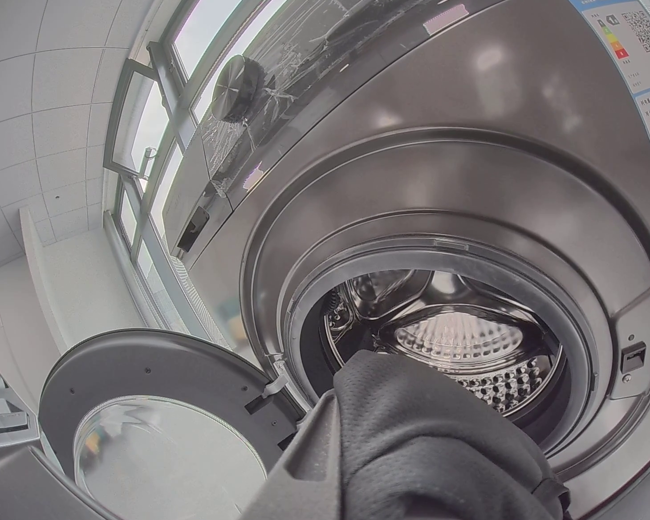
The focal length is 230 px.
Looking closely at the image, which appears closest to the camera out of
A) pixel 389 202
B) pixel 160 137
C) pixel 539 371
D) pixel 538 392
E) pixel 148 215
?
pixel 389 202

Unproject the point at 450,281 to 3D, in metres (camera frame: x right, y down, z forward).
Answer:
(0.243, 0.041, 0.410)

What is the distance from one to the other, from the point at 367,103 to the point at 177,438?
40.7 cm

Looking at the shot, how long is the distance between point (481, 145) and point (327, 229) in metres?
0.125

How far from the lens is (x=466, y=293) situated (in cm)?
40.2

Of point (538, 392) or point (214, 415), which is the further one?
point (214, 415)

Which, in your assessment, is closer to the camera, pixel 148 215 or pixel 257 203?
pixel 257 203

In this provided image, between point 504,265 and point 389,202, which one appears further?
point 389,202

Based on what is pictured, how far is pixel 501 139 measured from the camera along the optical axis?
0.313 ft

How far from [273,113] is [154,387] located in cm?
34.1

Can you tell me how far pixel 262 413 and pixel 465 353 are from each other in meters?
0.430

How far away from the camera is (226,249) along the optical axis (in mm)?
263

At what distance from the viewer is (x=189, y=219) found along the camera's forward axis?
0.273 metres

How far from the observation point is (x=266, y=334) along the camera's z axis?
30.0 cm

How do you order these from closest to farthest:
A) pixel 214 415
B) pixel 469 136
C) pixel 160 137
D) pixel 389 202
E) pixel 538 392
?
pixel 469 136, pixel 389 202, pixel 538 392, pixel 214 415, pixel 160 137

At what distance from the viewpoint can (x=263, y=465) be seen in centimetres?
25.9

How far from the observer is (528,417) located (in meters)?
0.175

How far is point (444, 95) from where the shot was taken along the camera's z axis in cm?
10.1

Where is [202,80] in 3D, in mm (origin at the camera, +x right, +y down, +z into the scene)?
(-825, -1187, 1210)

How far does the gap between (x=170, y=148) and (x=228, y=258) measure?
6.491ft

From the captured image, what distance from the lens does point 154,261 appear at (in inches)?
91.16

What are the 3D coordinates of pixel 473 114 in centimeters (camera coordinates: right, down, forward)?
(7.8, -8.0, 9.8)

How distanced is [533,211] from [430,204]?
64 mm
